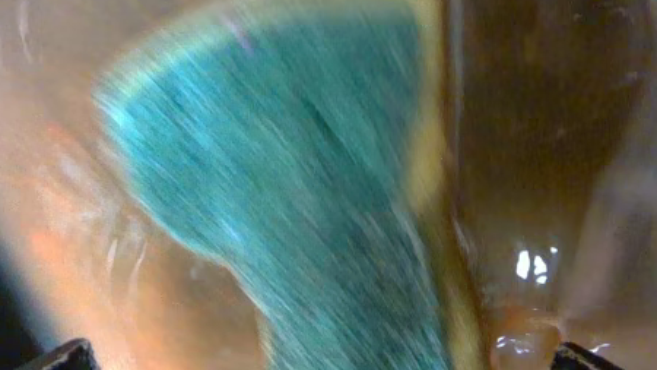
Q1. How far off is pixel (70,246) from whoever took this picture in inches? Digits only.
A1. 4.7

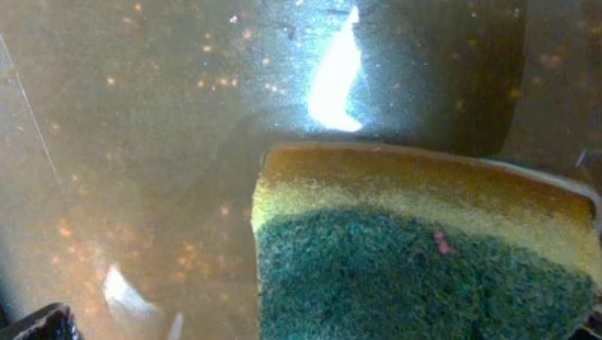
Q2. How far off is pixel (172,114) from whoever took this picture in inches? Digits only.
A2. 4.0

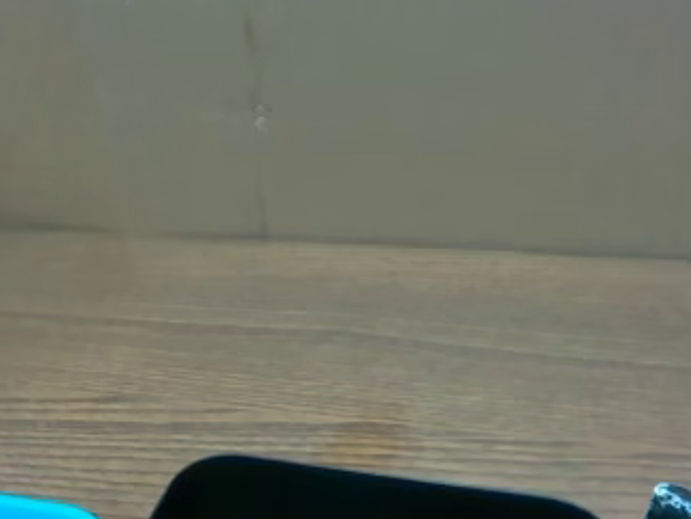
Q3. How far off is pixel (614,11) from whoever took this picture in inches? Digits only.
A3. 21.2

